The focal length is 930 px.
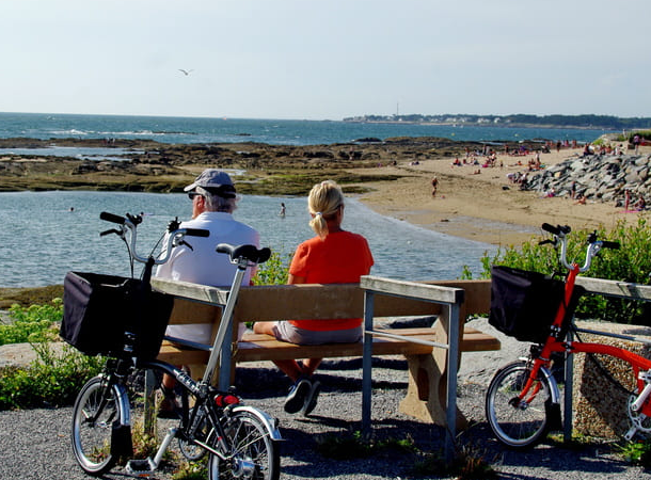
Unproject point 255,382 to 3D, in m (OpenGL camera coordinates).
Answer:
(-0.57, -1.15, -7.65)

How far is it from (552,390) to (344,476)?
4.82ft

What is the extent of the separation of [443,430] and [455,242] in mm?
23545

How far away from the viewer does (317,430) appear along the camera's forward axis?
20.9ft

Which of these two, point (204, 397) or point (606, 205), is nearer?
point (204, 397)

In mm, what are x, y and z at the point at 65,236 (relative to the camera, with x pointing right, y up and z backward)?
(-8280, 130, -29908)

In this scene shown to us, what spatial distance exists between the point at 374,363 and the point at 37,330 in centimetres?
357

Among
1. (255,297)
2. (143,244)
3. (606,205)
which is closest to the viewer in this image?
(255,297)

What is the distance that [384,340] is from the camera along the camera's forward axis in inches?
249

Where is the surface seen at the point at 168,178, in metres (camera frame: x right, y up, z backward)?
(-9.15, 3.58, -54.21)

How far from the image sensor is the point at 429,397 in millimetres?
6482

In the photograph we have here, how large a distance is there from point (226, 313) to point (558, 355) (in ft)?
7.60

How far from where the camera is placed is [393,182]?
54094 mm

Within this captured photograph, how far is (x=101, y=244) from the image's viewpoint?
2751cm

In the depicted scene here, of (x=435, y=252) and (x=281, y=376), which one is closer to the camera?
(x=281, y=376)

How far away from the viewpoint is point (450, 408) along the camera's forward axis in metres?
5.51

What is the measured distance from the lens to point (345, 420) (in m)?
6.66

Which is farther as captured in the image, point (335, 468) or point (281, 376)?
point (281, 376)

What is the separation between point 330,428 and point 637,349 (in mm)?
2149

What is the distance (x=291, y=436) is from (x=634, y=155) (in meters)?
42.8

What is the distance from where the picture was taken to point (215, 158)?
2968 inches

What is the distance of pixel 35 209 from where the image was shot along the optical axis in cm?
3898

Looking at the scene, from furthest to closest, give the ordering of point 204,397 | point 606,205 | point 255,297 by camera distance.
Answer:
point 606,205, point 255,297, point 204,397
